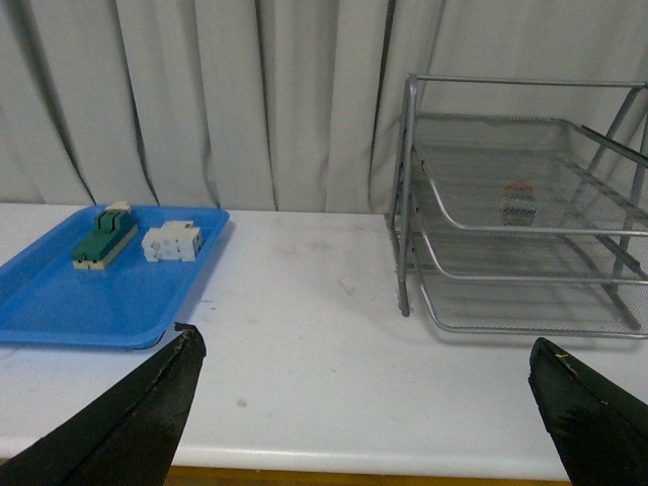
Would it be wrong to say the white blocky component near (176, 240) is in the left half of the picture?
no
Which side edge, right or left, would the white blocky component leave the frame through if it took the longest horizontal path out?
right
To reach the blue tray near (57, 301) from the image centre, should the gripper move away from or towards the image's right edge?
away from
